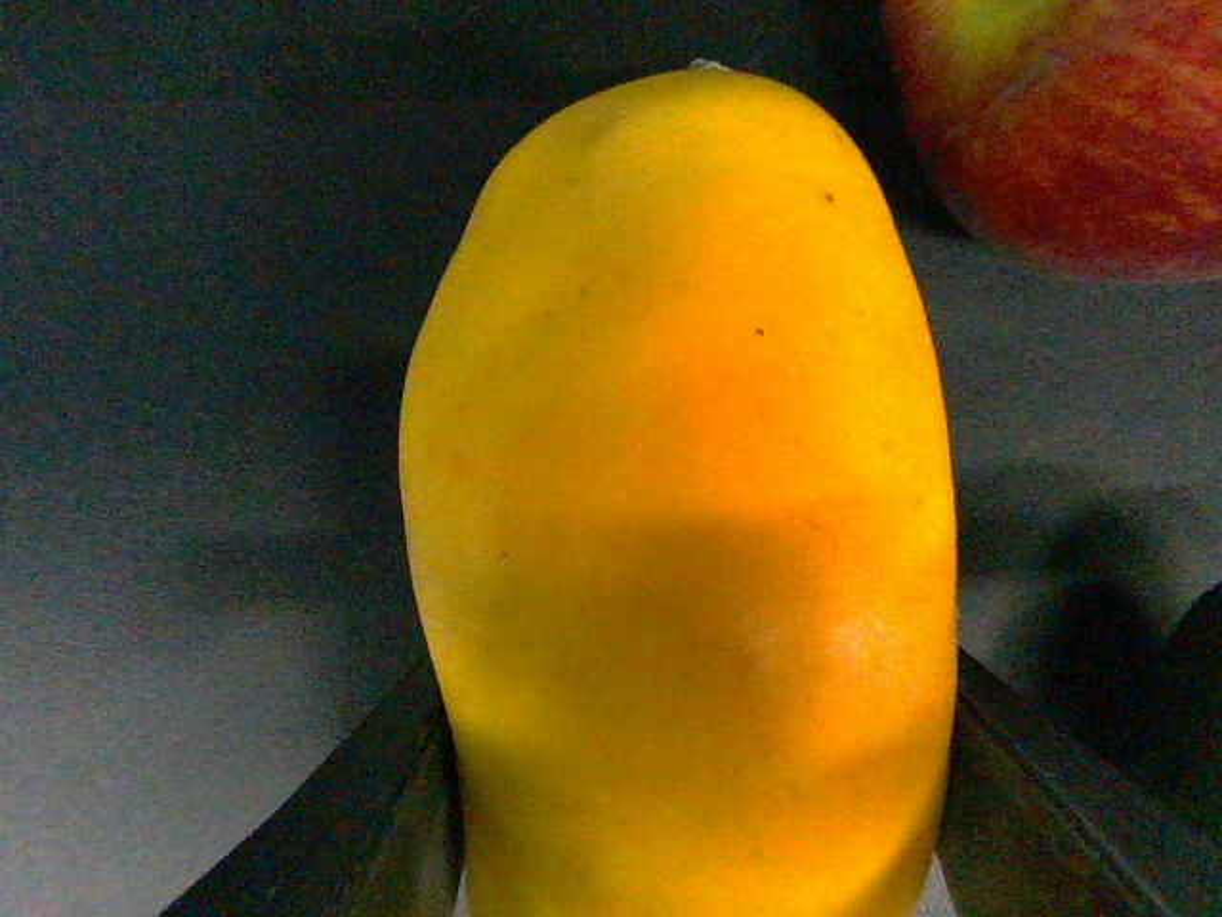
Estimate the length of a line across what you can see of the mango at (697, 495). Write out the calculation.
Physical size ~ 5.5 cm
Endpoints: (404, 502), (952, 490)
Size in the image = sqrt((952 - 404)**2 + (502 - 490)**2) = 548 px
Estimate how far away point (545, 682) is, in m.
0.071
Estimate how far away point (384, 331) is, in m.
0.132
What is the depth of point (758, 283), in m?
0.068
